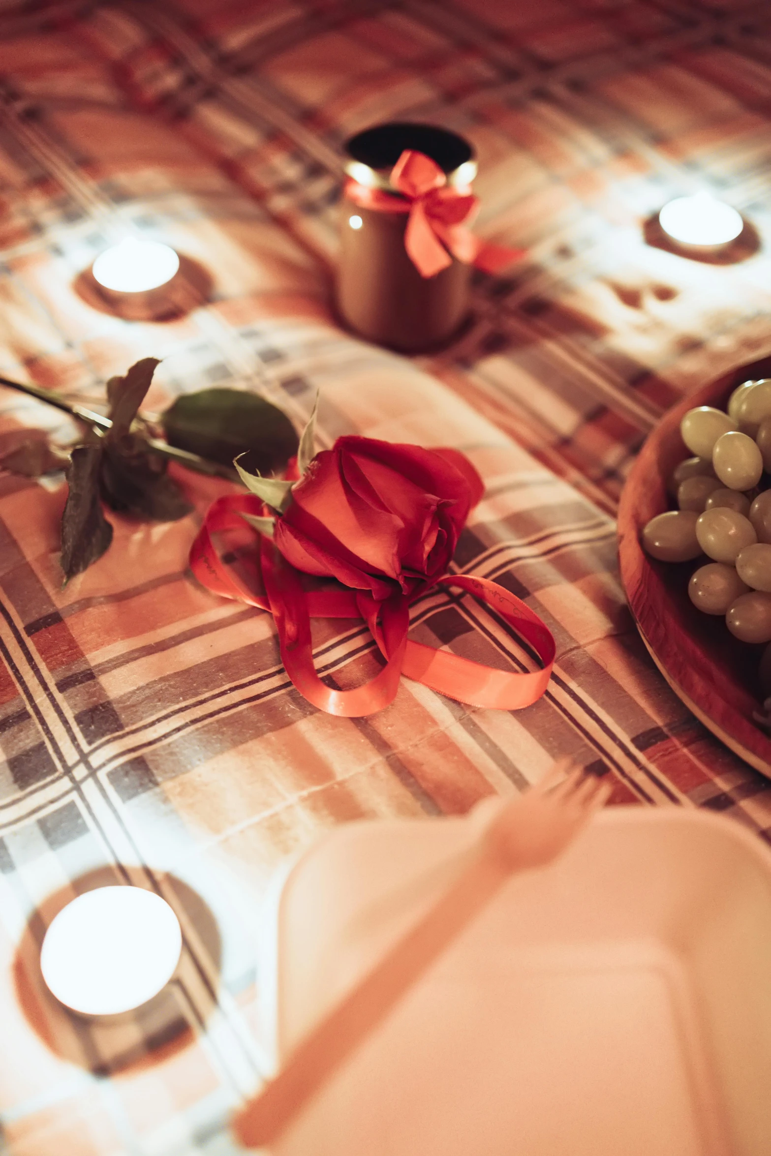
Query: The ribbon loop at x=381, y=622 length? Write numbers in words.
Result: one hundred twenty-six millimetres
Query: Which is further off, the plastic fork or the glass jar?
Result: the glass jar
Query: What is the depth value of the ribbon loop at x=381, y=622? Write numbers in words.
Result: four hundred eight millimetres
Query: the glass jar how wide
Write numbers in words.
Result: fifty-six millimetres
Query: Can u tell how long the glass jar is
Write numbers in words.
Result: one hundred one millimetres
